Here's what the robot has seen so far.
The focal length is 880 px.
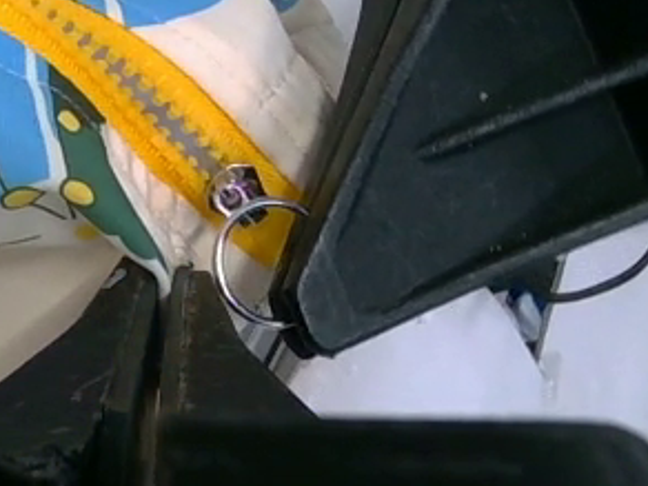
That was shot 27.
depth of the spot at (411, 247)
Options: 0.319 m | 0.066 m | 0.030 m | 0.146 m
0.146 m
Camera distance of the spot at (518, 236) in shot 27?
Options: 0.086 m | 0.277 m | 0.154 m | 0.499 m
0.154 m
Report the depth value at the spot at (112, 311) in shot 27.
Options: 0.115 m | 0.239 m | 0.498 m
0.115 m
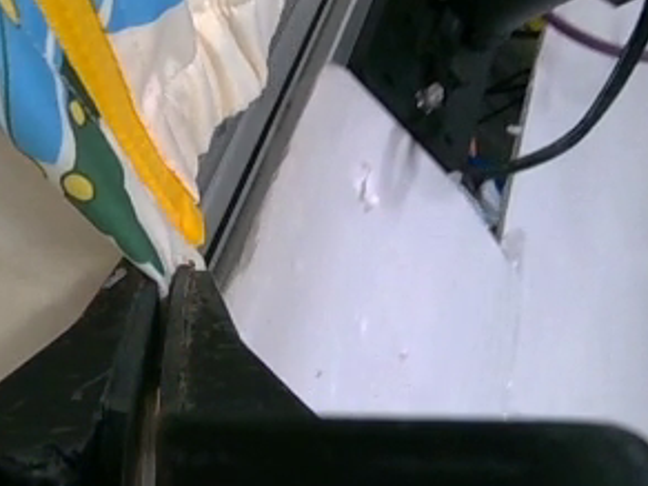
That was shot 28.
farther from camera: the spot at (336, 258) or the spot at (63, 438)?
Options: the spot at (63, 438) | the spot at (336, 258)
the spot at (336, 258)
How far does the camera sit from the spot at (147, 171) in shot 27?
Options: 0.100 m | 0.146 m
0.146 m
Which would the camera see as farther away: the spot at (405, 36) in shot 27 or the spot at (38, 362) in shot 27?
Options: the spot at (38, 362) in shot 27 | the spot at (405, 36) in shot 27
the spot at (405, 36) in shot 27
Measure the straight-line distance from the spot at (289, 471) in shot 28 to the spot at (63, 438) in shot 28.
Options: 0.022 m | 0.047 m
0.047 m
